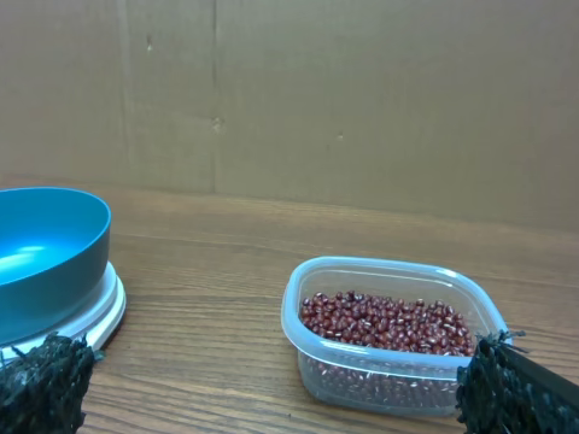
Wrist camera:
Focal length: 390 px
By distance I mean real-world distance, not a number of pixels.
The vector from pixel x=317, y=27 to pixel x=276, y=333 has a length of 40.7 cm.
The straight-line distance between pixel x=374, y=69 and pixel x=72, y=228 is 43.1 cm.
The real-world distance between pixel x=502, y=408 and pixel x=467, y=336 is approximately 25.2 cm.
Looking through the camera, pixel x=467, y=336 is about 31.0 cm away.
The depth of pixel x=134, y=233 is 51.2 cm.
